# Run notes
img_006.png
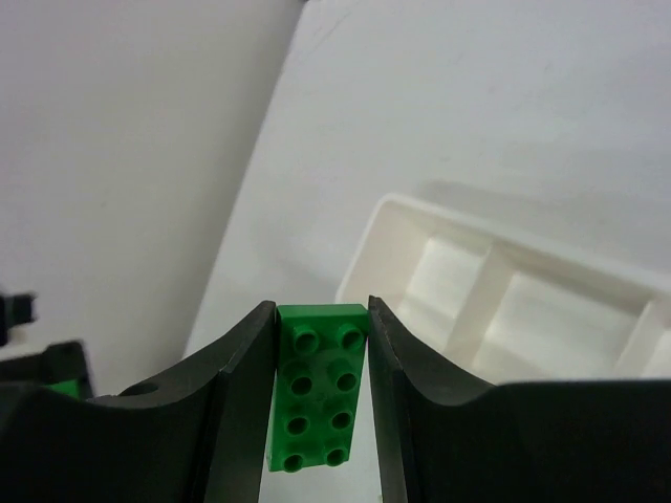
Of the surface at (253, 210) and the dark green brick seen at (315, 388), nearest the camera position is the dark green brick seen at (315, 388).
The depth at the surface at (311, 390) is 0.141 metres.
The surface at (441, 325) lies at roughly 0.305 metres from the camera.
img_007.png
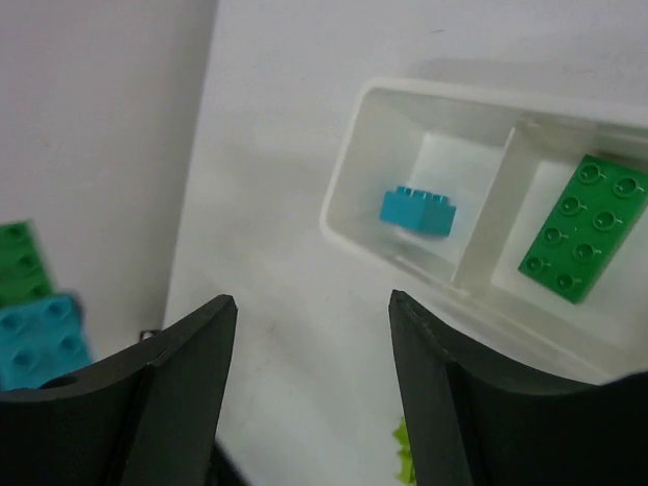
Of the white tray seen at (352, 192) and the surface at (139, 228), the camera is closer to the white tray seen at (352, 192).
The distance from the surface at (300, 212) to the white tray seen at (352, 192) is 0.136 metres.
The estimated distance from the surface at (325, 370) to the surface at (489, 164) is 0.208 metres.
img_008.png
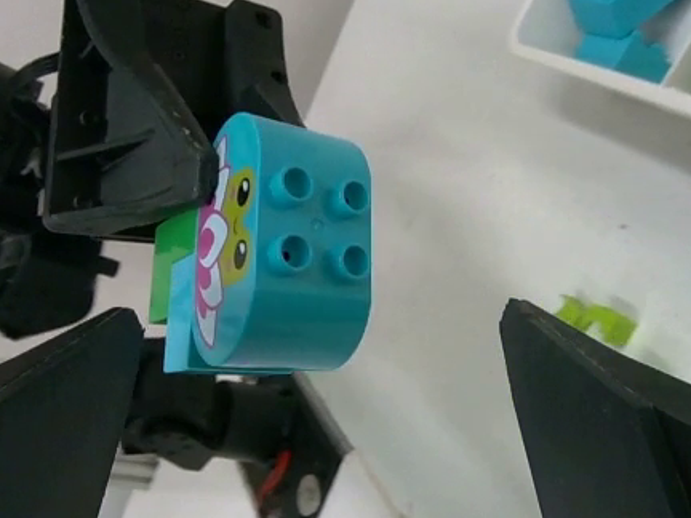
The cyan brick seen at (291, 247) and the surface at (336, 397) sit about 0.367 metres from each other.
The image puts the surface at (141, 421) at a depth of 0.448 metres.
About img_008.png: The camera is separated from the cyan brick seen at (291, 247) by 0.143 metres.
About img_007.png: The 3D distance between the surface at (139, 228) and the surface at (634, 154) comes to 0.634 metres.
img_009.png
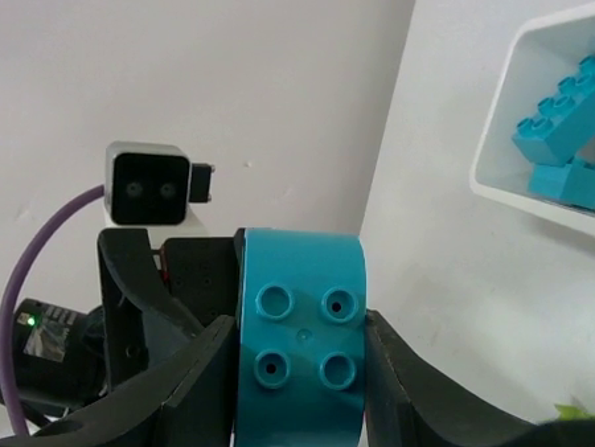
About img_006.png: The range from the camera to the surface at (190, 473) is 0.063 metres.
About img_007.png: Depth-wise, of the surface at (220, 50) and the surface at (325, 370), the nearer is the surface at (325, 370).
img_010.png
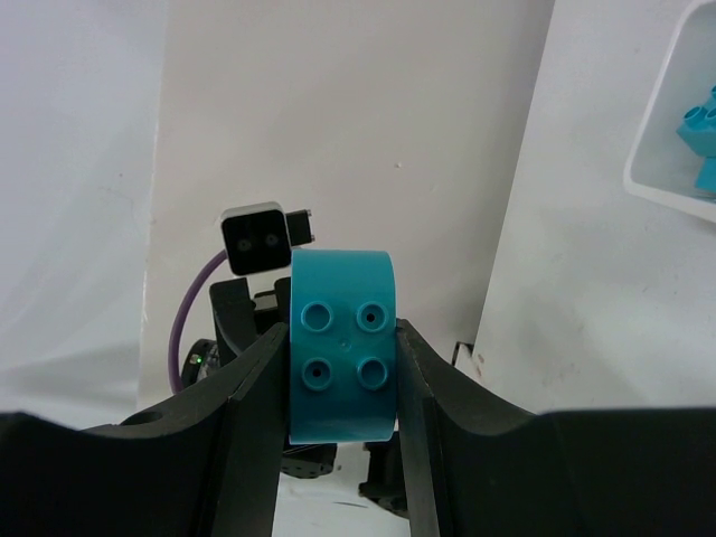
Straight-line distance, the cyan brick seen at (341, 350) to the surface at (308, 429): 0.024 metres.
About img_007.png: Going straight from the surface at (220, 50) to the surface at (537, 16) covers 0.458 metres.
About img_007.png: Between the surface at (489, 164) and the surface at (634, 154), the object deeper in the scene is the surface at (489, 164).
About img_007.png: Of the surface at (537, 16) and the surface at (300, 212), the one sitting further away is the surface at (300, 212).
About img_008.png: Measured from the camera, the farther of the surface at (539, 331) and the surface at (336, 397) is the surface at (336, 397).
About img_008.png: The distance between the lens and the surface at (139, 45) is 0.206 metres.
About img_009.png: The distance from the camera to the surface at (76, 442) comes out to 0.061 metres.
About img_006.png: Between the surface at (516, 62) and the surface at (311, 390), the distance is 0.305 metres.
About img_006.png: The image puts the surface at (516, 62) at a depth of 0.321 metres.
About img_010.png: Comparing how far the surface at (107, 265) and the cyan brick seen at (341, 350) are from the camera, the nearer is the cyan brick seen at (341, 350).
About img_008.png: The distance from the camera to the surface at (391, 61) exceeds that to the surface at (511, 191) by 0.182 metres.
